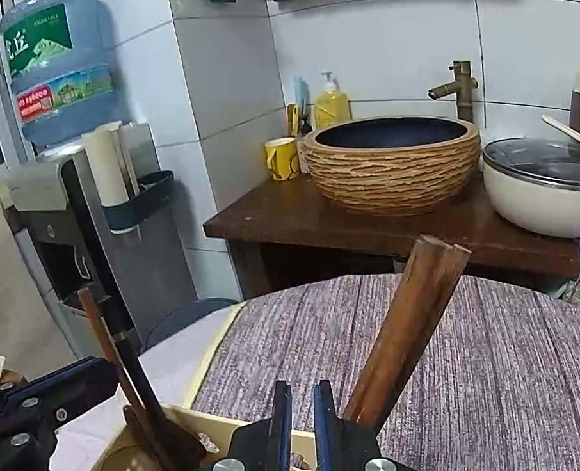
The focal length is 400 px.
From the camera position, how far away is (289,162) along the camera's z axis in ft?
3.566

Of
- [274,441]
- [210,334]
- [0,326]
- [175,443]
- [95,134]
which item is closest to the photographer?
[274,441]

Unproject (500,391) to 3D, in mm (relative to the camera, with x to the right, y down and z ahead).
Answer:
(218, 155, 341)

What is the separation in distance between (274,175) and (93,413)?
0.825 meters

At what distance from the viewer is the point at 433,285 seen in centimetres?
14.0

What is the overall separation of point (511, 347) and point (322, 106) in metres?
0.842

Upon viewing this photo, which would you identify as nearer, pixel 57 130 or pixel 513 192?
pixel 513 192

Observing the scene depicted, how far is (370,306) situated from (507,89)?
750mm

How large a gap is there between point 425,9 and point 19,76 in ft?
3.291

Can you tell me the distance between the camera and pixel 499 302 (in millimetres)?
468

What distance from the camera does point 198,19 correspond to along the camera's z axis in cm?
83.3

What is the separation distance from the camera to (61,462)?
0.342 metres

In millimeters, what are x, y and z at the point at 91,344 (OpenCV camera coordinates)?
(-605, 312, 1052)

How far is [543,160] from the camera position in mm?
592

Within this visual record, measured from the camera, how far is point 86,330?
3.348 feet

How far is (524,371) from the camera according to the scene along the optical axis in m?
0.355

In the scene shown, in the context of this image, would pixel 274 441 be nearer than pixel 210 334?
Yes
